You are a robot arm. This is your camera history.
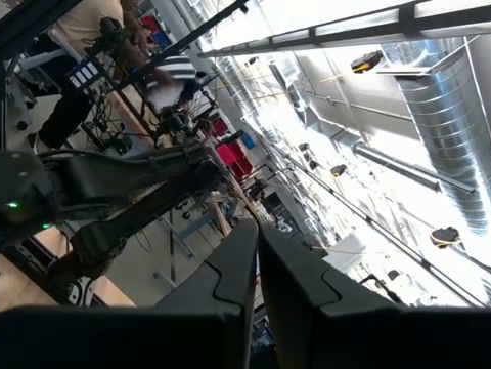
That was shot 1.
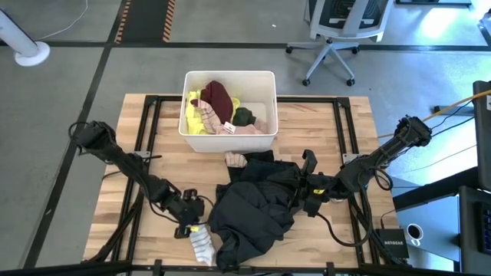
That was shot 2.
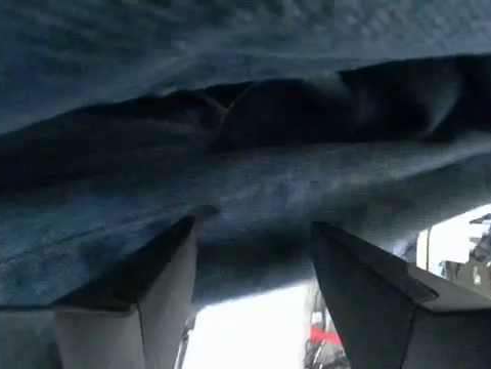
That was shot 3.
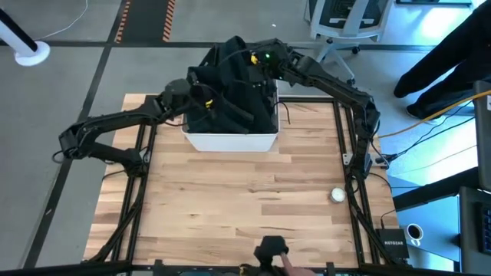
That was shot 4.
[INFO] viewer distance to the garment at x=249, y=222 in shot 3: 0.12 m
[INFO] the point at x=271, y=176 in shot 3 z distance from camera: 0.12 m
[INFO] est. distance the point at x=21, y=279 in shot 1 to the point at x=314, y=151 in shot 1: 5.29 m
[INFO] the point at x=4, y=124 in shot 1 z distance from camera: 0.50 m
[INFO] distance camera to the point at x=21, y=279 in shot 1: 0.55 m
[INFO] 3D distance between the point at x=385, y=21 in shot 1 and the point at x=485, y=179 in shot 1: 1.71 m
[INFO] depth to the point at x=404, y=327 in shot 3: 0.06 m
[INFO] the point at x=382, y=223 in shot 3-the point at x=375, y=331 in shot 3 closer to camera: The point at x=375, y=331 in shot 3
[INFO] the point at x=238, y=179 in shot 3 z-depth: 0.11 m
